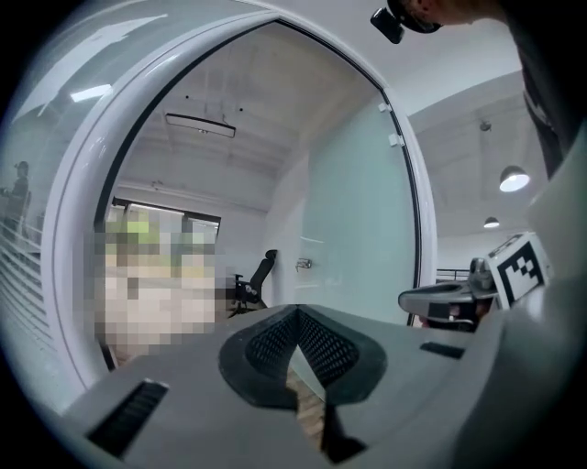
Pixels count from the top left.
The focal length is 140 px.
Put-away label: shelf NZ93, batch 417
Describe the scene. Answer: A wide fisheye view looks past a gripper with black textured fingers toward a white-framed doorway with an open frosted glass door. Inside the room there is a black office chair and a window, with part of the view pixelated. On the right, a black and white square marker and round hanging lamps can be seen.
nearer the camera? pixel (330,137) or pixel (333,235) Answer: pixel (333,235)
which one is more distant pixel (237,308) or pixel (386,217) Answer: pixel (237,308)
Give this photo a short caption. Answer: Gripper facing an open office doorway
how far behind pixel (286,239), depth-wise, is pixel (271,206)? Give it in m. Just the number. Answer: 1.089
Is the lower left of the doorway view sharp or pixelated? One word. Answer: Pixelated
Let me know the depth of the door at (358,230). Give it in m. Just the number. Answer: 0.766
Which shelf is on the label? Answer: NZ93
